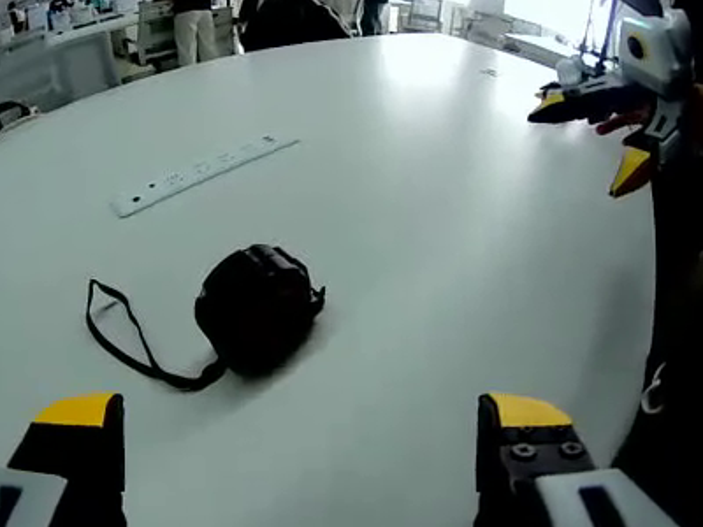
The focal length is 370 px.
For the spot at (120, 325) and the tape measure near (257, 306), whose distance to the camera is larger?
the spot at (120, 325)

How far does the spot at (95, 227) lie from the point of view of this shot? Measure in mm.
365 mm

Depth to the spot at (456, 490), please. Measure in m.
0.217 m

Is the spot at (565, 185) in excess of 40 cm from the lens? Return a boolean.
true

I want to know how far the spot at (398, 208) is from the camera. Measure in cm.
44.7 cm

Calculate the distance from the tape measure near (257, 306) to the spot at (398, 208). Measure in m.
0.261 m

